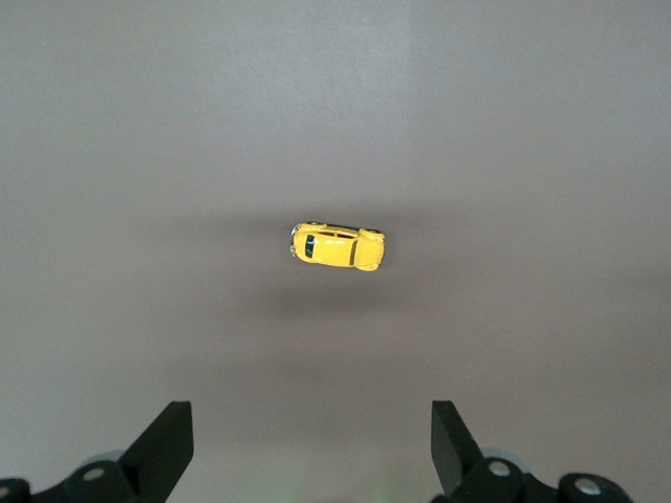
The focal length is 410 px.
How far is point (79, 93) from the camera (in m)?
0.43
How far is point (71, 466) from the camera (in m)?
0.58
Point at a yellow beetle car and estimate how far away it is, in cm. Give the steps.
Position in the image: (333, 245)
Edge pixels: (291, 239), (383, 252)
Size in the image = sqrt((383 - 291)^2 + (252 - 239)^2) = 93 px
Physical size ≈ 10.7 cm
Distance from the camera = focal length * physical size / size in the image = 410 * 10.7 / 93 = 47.2 cm
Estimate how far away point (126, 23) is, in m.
0.41
